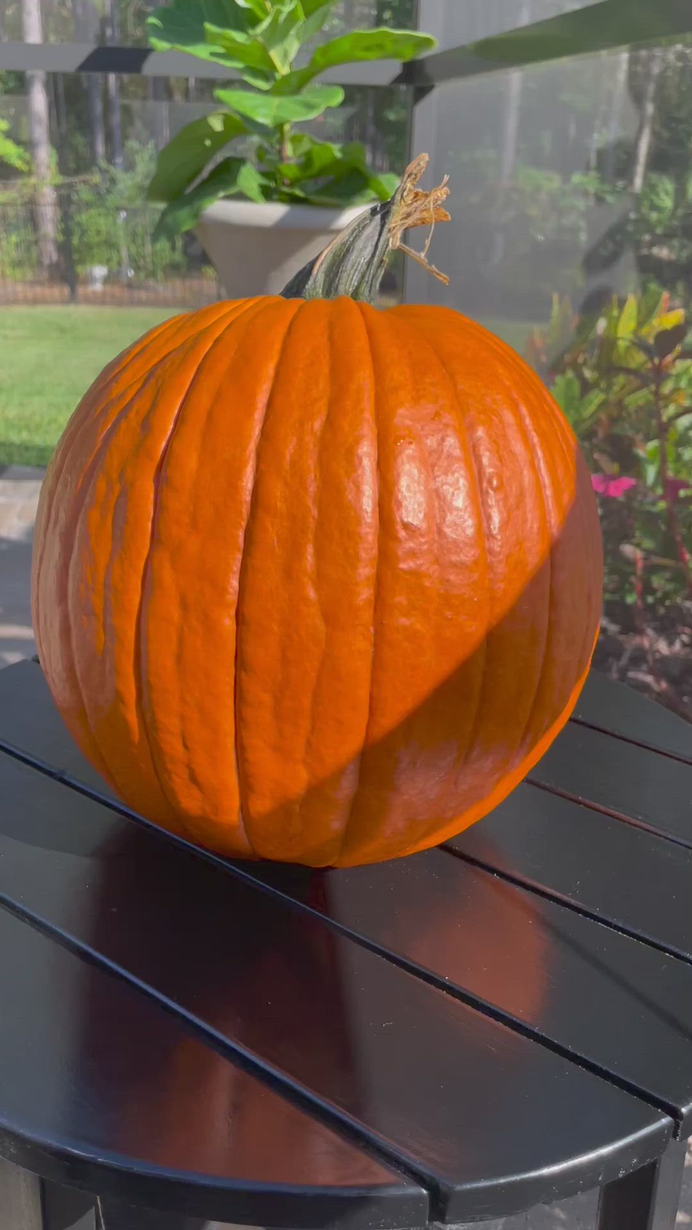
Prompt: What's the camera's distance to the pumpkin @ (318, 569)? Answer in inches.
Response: 32.2 in

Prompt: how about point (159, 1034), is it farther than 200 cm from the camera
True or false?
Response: False

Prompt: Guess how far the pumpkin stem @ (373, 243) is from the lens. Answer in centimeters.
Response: 88.2 cm

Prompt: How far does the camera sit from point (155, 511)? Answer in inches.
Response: 32.8 in

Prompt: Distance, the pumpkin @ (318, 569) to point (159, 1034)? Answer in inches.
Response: 9.4 in

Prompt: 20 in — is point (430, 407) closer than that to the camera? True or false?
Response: False

